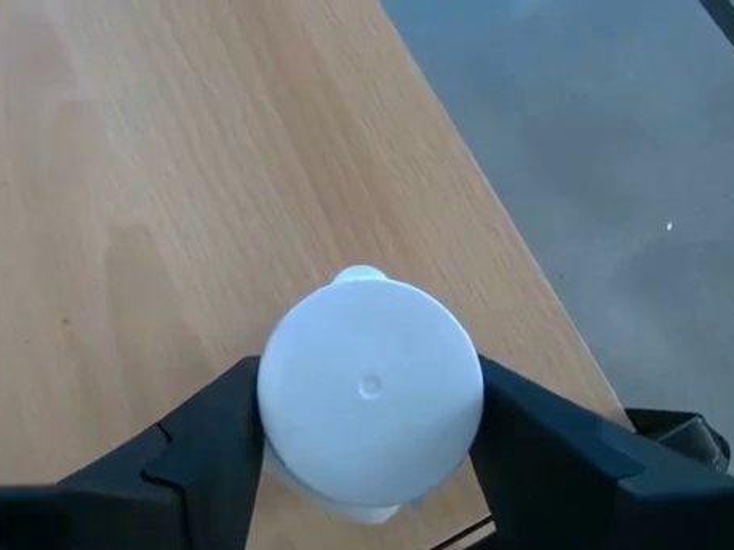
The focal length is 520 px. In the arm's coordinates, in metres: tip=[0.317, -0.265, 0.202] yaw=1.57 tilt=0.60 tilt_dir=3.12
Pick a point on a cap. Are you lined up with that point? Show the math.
Cap: at (280, 432)
Where the gripper would land, going straight down: (369, 376)
Offset right in the picture: about -0.017 m
Offset up in the picture: about -0.011 m
Picture right, in the arm's axes = (cos(yaw), sin(yaw)) = (cos(1.57), sin(1.57)) = (0.001, 1.000)
Picture up, in the arm's axes = (-sin(yaw), cos(yaw)) = (-1.000, 0.001)
Move = offset right * picture right + offset up * picture up = -0.017 * (0.001, 1.000) + (-0.011) * (-1.000, 0.001) = (0.011, -0.017) m
New position = tip + move = (0.317, -0.265) + (0.011, -0.017) = (0.328, -0.282) m
Length of the move = sqrt(0.011^2 + (-0.017)^2) = 0.02025 m
Lined up (within 0.02 m)? 0.02025 >= 0.02, so no
